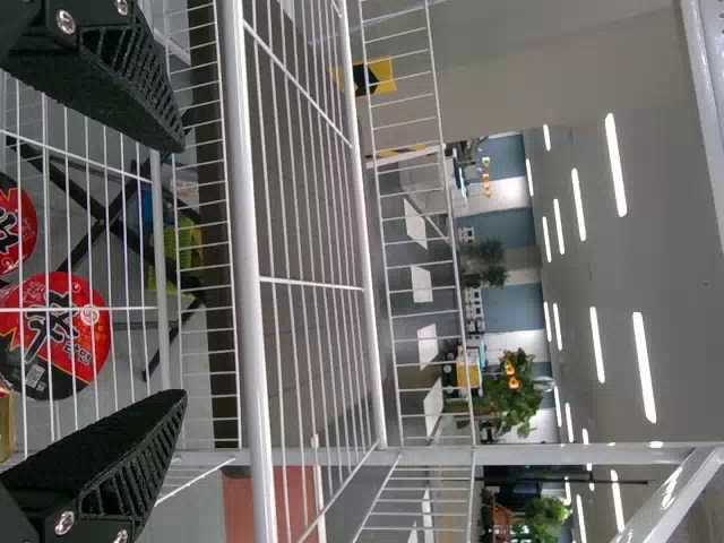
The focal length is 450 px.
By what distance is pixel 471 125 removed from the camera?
2.071m

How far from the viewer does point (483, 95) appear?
1784mm

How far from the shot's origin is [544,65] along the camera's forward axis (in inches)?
63.00

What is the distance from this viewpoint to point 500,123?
2087 mm

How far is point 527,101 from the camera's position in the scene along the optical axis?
187.9 centimetres

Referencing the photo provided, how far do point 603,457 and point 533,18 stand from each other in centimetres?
148.0

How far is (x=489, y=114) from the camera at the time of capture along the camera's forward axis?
197.4 centimetres

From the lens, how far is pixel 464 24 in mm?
1526

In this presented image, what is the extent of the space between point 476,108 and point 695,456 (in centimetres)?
173.0

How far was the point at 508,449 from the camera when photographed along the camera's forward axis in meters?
0.455

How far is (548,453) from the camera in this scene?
44.3cm

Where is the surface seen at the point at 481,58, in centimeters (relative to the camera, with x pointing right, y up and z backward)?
(39.0, 72.2, -151.4)

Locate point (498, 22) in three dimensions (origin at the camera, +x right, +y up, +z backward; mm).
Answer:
(442, 834, -1490)

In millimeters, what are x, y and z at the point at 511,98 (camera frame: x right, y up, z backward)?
(601, 707, -1842)
